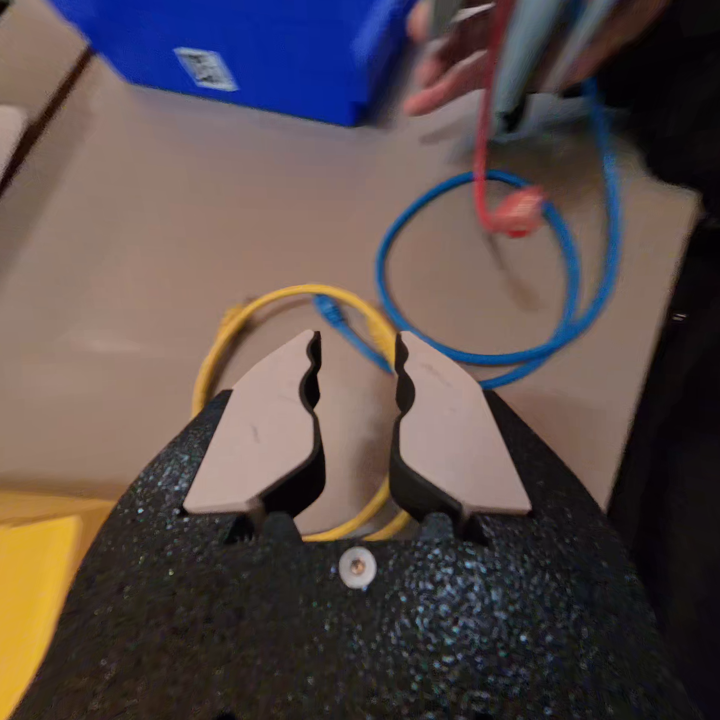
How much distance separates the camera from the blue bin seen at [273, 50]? Approx. 217 millimetres.
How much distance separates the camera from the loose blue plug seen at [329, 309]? Approx. 214 millimetres.
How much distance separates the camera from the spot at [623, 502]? Approx. 193 millimetres.
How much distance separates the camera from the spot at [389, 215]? Approx. 238 millimetres.
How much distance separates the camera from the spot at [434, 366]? Approx. 103 millimetres.
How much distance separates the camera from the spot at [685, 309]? Approx. 229 millimetres.
